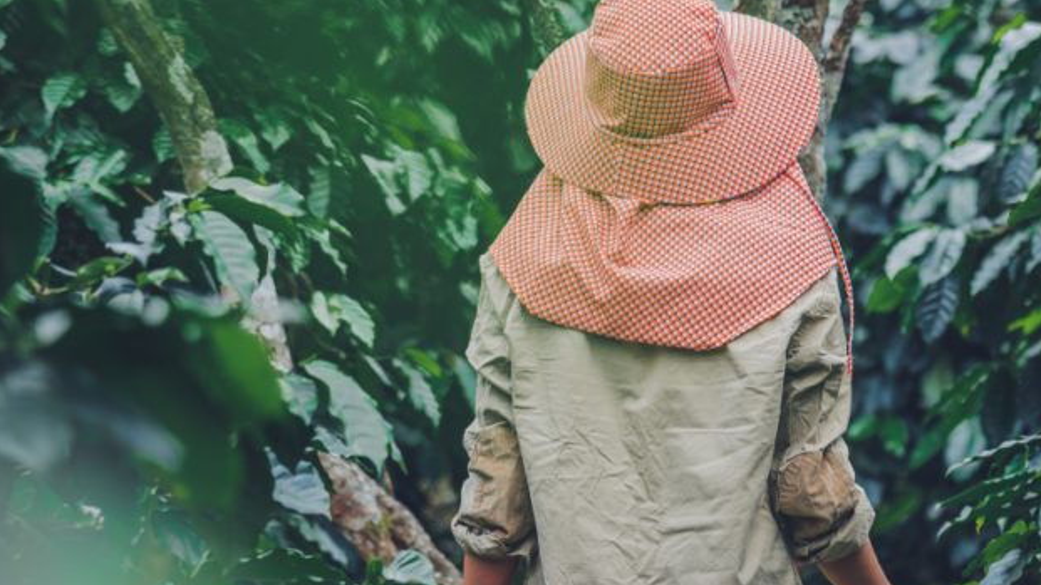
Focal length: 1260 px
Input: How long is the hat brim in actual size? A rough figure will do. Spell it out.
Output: Thirty-five centimetres.
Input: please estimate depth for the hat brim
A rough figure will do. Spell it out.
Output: One hundred forty-eight centimetres.
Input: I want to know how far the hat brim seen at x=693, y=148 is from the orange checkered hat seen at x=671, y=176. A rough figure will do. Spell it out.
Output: Four centimetres.
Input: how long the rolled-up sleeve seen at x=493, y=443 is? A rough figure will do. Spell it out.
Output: Thirty-seven centimetres.
